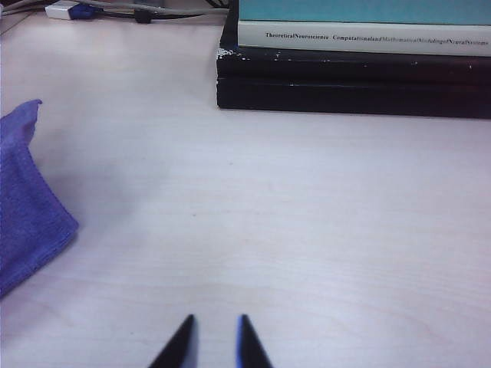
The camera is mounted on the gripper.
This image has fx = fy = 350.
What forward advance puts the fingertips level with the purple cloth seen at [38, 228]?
9.7 centimetres
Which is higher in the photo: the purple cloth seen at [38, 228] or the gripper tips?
The purple cloth seen at [38, 228]
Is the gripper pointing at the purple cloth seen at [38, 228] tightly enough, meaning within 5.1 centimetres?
No
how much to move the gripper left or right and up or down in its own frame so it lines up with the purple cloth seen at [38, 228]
Left 11.7 centimetres; down 4.9 centimetres
